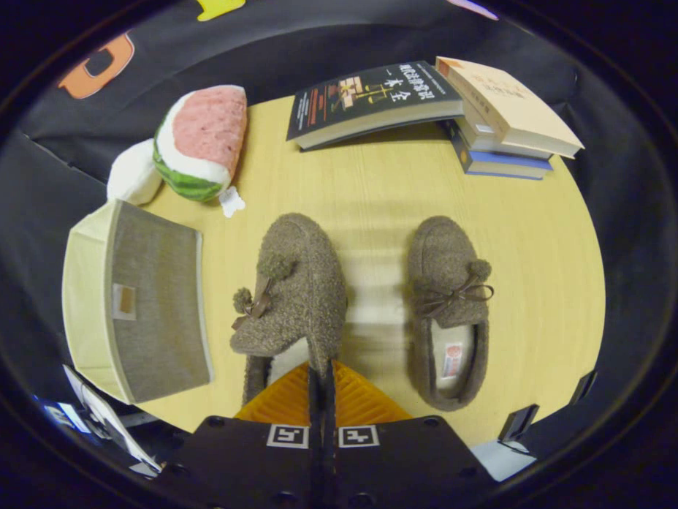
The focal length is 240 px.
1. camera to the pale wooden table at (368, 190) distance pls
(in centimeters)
Somewhere near 31.8 cm.
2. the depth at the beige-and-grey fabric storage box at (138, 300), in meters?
Maybe 0.193 m.
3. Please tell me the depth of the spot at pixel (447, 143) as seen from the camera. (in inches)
About 12.6 in.
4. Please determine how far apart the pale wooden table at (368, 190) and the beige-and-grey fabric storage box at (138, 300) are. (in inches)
The distance is about 13.5 in.
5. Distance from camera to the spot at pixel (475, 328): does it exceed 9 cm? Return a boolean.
True
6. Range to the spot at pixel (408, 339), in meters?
Roughly 0.248 m from the viewpoint.
